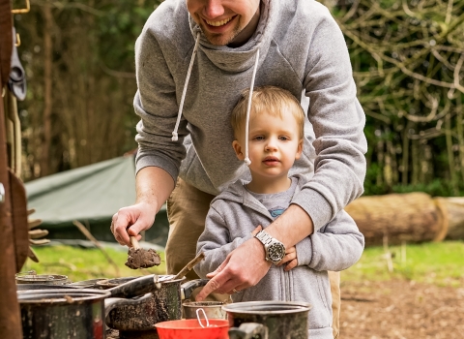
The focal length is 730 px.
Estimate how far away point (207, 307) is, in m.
2.090
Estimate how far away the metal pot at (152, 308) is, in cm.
189.7
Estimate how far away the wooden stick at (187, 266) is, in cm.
195.4
